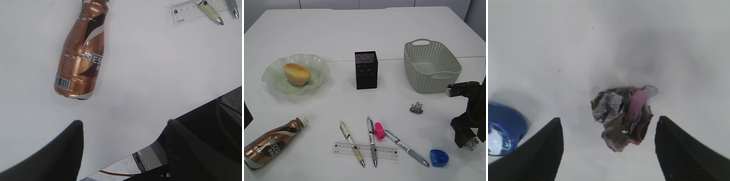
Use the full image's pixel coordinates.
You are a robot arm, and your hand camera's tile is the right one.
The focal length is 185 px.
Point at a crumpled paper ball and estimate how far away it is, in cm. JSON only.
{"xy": [624, 115], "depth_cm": 11.7}
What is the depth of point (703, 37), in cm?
11.9
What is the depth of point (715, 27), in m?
0.117
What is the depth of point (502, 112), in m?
0.139
